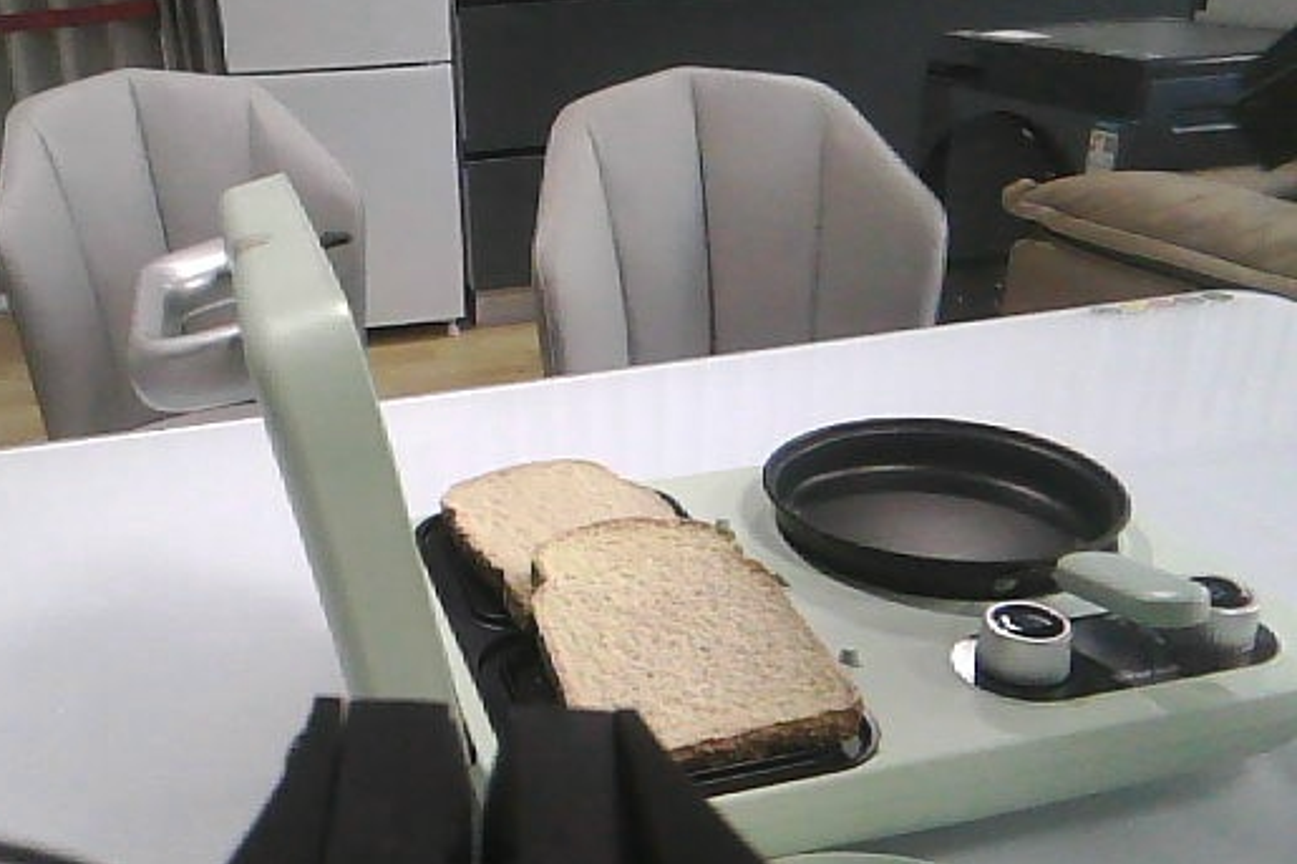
Operator: is the bread seen at (661, 625) thinner than 4.3 cm across
Write 1 for yes and 0 for no.
Robot: 0
